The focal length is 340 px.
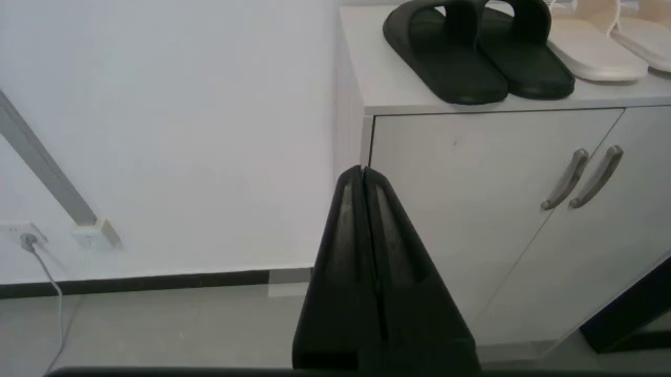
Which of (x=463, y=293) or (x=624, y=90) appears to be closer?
(x=624, y=90)

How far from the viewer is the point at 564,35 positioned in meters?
0.374

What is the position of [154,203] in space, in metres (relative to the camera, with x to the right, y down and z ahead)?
(-0.374, 0.021, 0.717)

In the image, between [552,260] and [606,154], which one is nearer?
[606,154]

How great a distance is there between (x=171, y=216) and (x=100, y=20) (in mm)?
401

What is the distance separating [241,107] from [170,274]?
55.2 centimetres

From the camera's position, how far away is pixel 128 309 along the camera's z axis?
0.897m

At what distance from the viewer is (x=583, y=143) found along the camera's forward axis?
1.120 ft

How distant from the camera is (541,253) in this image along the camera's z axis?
0.487 m

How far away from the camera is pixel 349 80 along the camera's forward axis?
1.193ft

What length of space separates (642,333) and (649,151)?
2.336 feet

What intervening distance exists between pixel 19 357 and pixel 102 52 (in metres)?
0.798

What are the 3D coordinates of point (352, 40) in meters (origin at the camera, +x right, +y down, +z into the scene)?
(0.022, -0.170, 0.378)

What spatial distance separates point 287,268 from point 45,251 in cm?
56.9

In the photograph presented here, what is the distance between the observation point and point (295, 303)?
0.920 meters

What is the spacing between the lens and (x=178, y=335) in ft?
2.825

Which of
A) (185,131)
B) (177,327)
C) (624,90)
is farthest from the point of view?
(177,327)

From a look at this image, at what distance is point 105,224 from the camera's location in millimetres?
733

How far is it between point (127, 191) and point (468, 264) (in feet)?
2.124

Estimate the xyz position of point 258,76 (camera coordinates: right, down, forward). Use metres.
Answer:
(-0.119, -0.188, 0.548)

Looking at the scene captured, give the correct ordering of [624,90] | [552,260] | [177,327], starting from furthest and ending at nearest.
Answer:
[177,327]
[552,260]
[624,90]

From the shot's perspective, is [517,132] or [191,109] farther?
[191,109]

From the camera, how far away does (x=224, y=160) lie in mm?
653
